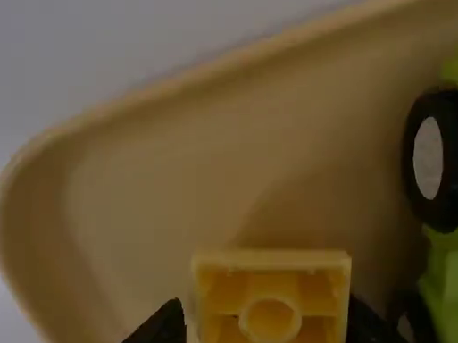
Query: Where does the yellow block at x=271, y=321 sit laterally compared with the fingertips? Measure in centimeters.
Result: 0.2 cm to the right
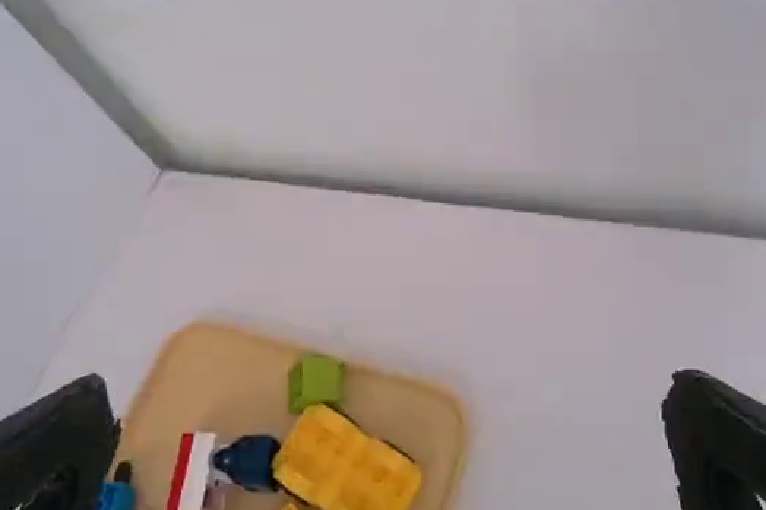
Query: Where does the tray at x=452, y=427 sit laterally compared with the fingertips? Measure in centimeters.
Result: 4.3 cm to the right
